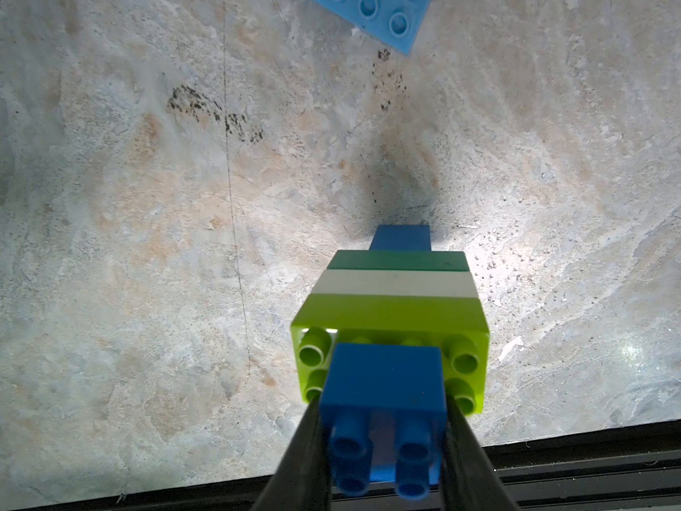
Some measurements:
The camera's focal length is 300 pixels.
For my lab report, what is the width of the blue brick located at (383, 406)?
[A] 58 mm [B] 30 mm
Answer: B
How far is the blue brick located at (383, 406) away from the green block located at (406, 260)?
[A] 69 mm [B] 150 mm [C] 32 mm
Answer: A
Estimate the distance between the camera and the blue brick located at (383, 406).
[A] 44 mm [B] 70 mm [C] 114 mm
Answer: B
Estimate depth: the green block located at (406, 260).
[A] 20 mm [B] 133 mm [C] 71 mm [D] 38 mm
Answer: B
